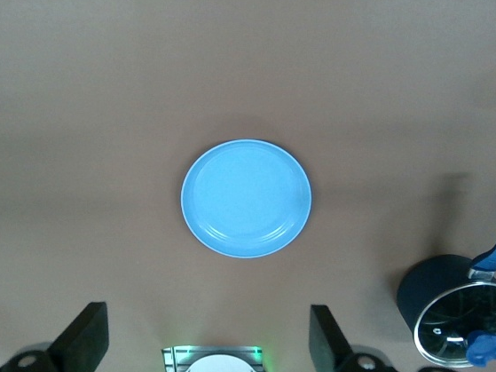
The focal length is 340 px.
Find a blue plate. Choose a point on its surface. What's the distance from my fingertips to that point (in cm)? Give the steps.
Where the fingertips would meet: pixel (212, 312), depth ≈ 16.4 cm
Blue plate: pixel (245, 191), depth ≈ 53.4 cm
Forward = object depth - fingertip depth = 53.4 - 16.4 = 37.0 cm
Right of the fingertips ≈ 2.7 cm
Down from the fingertips ≈ -5.4 cm
Total distance = √(forward² + right² + down²) = √(37.0² + 2.7² + (-5.4)²) = 37.5 cm
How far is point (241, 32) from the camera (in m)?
0.456
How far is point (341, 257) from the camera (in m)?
0.581
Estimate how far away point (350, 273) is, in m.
0.592
